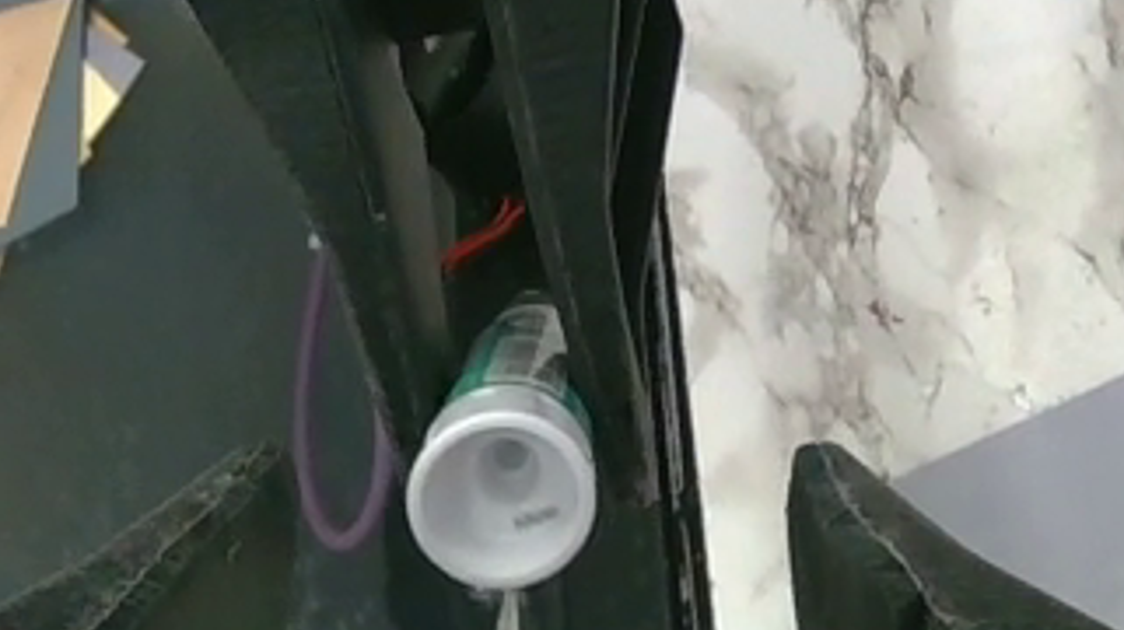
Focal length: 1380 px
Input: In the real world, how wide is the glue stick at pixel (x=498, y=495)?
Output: 0.7in.
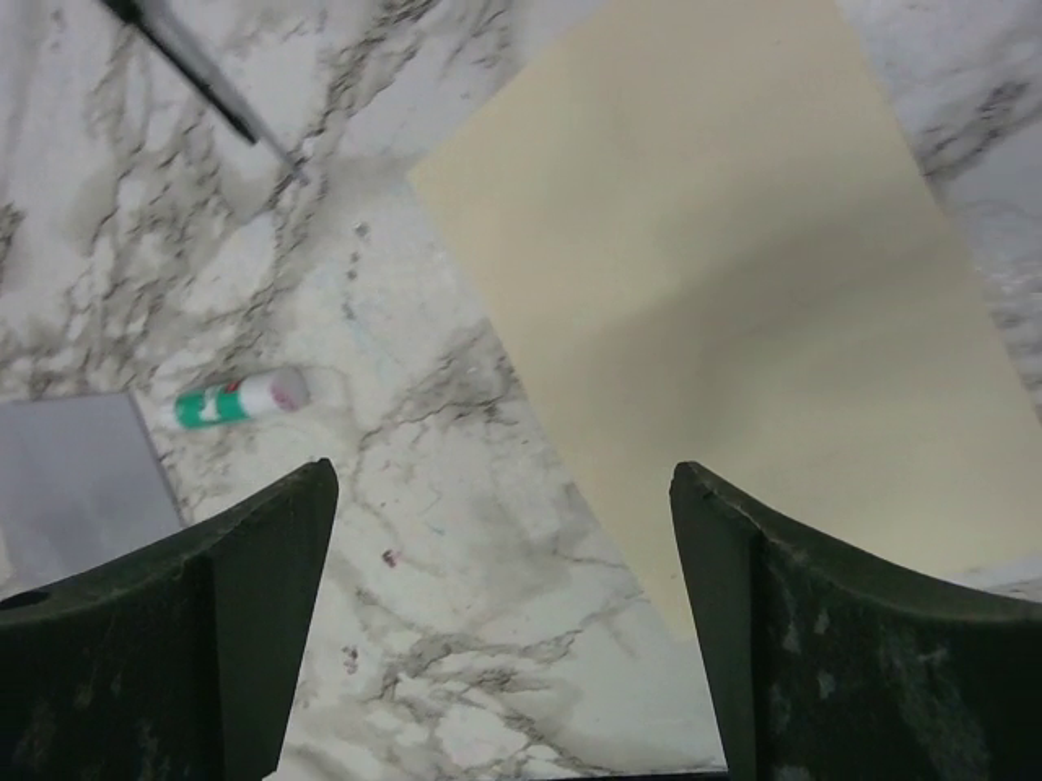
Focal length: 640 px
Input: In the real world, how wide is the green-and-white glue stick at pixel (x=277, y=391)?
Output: 0.7in.
